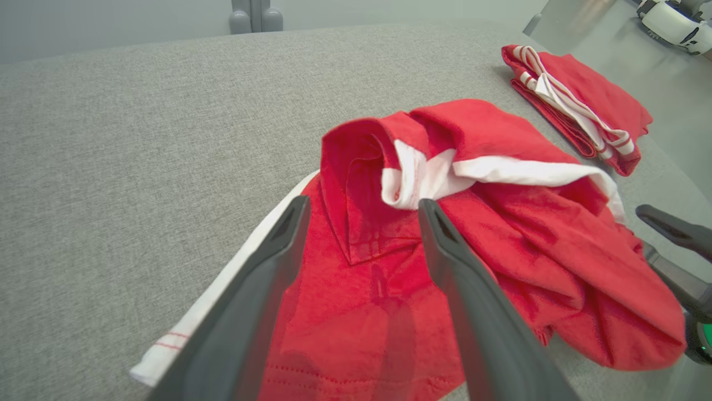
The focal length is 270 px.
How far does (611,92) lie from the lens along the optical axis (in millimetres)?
302

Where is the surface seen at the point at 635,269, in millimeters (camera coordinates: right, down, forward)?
(133, 37, 121)

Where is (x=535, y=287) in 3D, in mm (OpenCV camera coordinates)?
(94, 50, 138)

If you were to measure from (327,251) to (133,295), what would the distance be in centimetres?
9.4

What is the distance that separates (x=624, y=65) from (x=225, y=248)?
8.654 feet

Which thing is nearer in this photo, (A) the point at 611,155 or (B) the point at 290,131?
(B) the point at 290,131

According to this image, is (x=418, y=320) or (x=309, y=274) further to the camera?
(x=309, y=274)

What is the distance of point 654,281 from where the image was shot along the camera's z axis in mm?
121

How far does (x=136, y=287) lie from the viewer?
12.6 cm

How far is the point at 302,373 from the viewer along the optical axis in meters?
0.113

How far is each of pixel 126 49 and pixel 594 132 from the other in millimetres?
441

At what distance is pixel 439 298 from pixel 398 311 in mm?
20

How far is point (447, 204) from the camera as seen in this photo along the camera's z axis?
0.142 meters

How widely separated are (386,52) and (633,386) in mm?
350

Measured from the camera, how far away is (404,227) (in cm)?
15.4

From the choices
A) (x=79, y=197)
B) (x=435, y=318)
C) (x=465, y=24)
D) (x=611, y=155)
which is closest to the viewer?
(x=435, y=318)

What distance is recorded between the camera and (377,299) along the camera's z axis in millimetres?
139

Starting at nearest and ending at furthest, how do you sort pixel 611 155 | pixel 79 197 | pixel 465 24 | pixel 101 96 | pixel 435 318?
1. pixel 435 318
2. pixel 79 197
3. pixel 101 96
4. pixel 611 155
5. pixel 465 24

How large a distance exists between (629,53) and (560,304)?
2827mm

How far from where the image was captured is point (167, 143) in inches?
6.69

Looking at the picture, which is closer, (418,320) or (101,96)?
(418,320)

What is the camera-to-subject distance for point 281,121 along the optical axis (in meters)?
0.201

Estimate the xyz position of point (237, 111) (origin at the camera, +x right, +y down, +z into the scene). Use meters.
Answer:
(-0.085, -0.059, 0.197)
